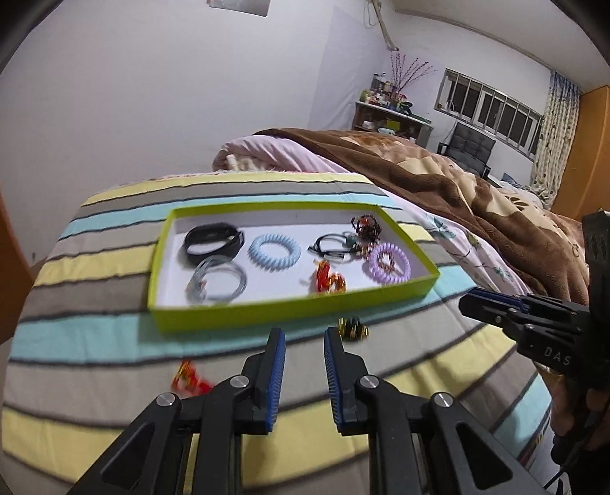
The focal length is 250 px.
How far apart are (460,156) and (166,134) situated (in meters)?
2.399

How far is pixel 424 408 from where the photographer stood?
0.061m

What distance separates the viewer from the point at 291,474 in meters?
0.100

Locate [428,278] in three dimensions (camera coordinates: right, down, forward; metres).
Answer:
(0.128, 0.030, 0.229)

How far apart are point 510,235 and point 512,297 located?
592mm

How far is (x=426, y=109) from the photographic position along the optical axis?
6.796 feet

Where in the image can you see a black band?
[214, 242]

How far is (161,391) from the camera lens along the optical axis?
0.419 feet

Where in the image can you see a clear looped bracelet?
(216, 286)

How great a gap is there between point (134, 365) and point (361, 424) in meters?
0.170

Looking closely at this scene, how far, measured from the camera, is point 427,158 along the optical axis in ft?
2.630

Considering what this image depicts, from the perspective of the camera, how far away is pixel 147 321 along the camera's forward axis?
17.0cm

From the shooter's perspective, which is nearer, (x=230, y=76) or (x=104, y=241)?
(x=104, y=241)

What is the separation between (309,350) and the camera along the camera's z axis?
0.181 meters

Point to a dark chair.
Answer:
(473, 146)

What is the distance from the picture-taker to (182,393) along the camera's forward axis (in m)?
0.130

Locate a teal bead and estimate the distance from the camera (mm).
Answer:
(351,239), 295 mm

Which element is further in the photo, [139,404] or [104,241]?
[104,241]

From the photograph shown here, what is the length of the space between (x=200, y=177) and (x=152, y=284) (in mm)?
295

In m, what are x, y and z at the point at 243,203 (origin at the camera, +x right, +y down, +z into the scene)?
(-0.073, -0.053, 0.285)

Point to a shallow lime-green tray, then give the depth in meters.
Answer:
(294, 309), 0.189 meters

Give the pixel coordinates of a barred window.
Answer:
(493, 113)

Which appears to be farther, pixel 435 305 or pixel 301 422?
pixel 435 305
